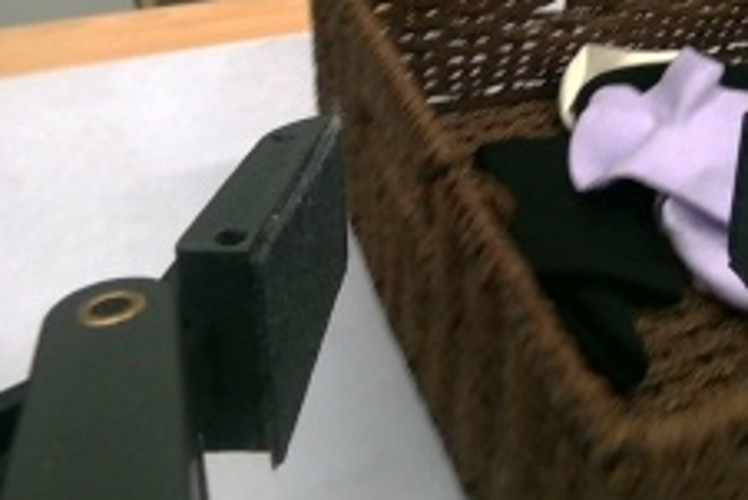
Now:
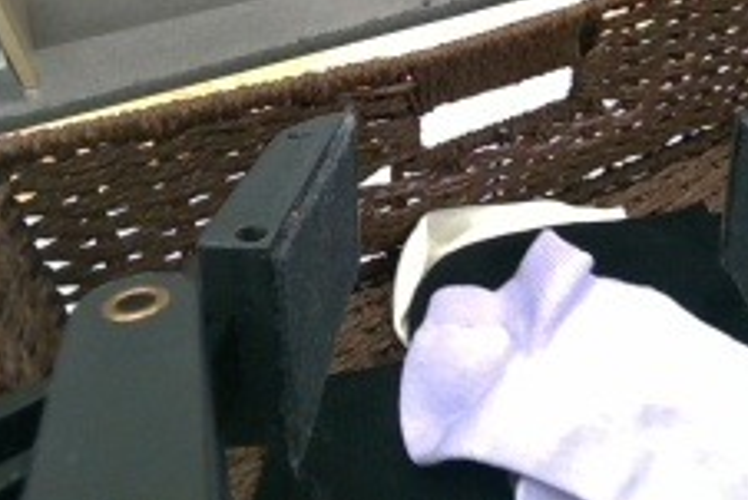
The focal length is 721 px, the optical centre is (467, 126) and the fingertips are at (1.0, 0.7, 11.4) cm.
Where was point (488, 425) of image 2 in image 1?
[642, 164]
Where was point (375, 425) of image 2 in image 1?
[549, 172]
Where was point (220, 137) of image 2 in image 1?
out of view
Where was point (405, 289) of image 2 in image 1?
[569, 91]
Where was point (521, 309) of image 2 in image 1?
[665, 100]
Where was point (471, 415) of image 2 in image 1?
[628, 159]
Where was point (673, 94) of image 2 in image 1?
out of view
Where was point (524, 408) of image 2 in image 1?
[668, 157]
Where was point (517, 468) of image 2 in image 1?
[666, 190]
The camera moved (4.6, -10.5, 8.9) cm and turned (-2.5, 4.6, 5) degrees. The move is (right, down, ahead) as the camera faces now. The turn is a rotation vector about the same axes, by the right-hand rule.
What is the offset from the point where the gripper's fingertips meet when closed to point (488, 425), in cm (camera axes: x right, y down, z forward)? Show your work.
Same point in image 1: (642, 164)
Lens distortion: small
Without the rotation = (642, 164) rotated by (2.5, -4.6, -5) degrees = (583, 120)
Disparity in y = 120 − 425 = -305 px
Pixels from centre = 120 − 126 = -6 px
Depth = (focal length × move down − pixels from centre × move ahead) / disparity = (721 × (-10.5) − (-6) × 8.9) / (-305) = (-7570.5 − (-53.4)) / (-305) = -7517.1 / (-305) = 24.6 cm
Right of the camera = (x − centre x) × depth / focal length = (488 − 467) × 24.6 / 721 = 0.7 cm
Down from the camera = (y − centre y) × depth / focal length = (425 − 126) × 24.6 / 721 = 10.2 cm
Offset = (right, down, depth) − fingertips = (0.7, 10.2, 24.6) − (1.0, 0.7, 11.4) = (-0.3, 9.5, 13.2) cm
Would the fingertips close on that exact spot? no
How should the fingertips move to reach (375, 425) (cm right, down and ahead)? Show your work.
Same point in image 1: (549, 172)
Lens distortion: small
Without the rotation = (549, 172) rotated by (2.5, -4.6, -5) degrees = (493, 136)
Disparity in y = 136 − 425 = -289 px
Pixels from centre = 136 − 126 = 10 px
Depth = (focal length × move down − pixels from centre × move ahead) / disparity = (721 × (-10.5) − 10 × 8.9) / (-289) = (-7570.5 − 89) / (-289) = -7659.5 / (-289) = 26.5 cm
Right of the camera = (x − centre x) × depth / focal length = (375 − 467) × 26.5 / 721 = -3.4 cm
Down from the camera = (y − centre y) × depth / focal length = (425 − 126) × 26.5 / 721 = 11.0 cm
Offset = (right, down, depth) − fingertips = (-3.4, 11.0, 26.5) − (1.0, 0.7, 11.4) = (-4.4, 10.3, 15.1) cm
Would the fingertips close on that exact spot? no
